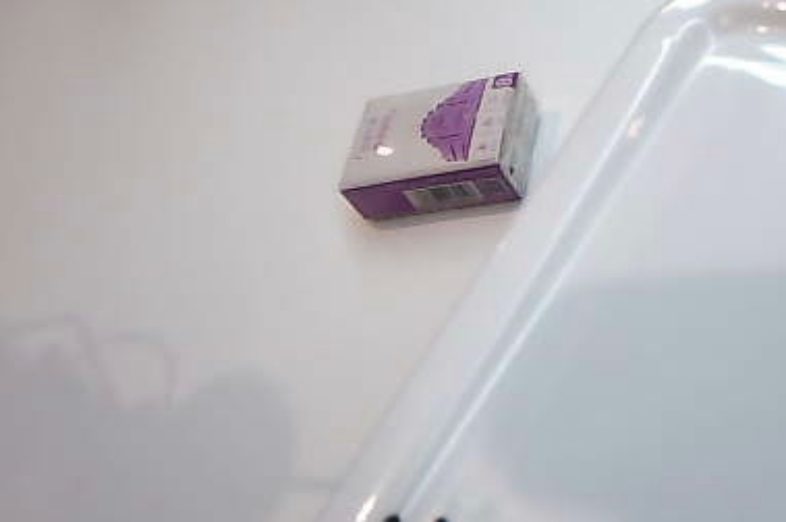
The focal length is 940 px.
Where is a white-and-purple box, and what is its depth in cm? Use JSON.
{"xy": [438, 148], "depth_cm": 38.2}
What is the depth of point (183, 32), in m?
0.61
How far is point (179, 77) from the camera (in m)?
0.57
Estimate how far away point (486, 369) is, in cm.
33.2
